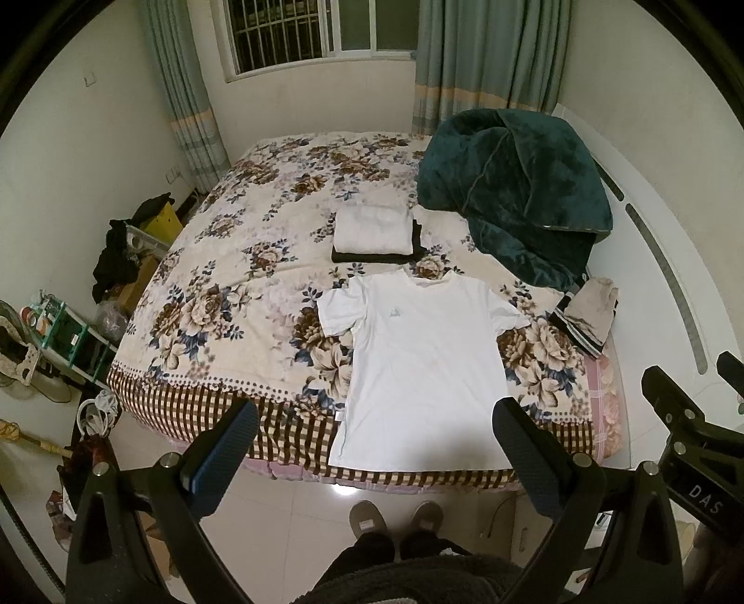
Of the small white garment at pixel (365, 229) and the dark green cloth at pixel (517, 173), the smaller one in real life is the small white garment.
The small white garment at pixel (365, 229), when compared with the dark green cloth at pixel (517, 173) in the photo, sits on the left.
